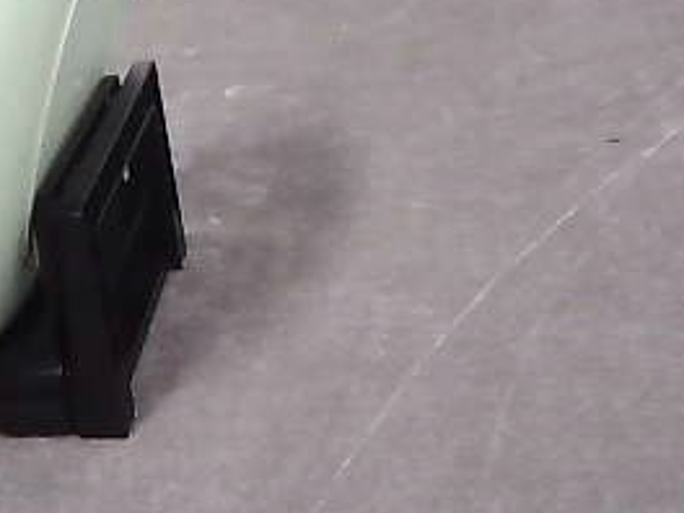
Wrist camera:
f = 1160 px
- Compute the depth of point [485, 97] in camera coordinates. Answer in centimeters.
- It's about 56.1 centimeters away.
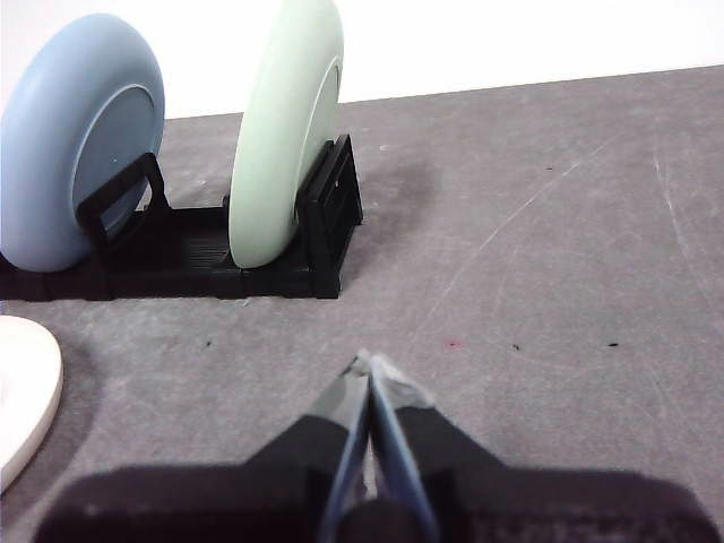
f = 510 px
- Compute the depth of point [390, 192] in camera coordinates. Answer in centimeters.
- It's about 48.7 centimeters away.
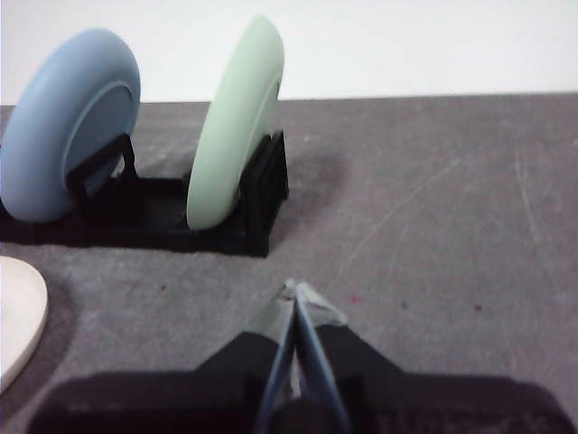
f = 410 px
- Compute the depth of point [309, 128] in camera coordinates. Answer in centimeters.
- It's about 62.7 centimeters away.
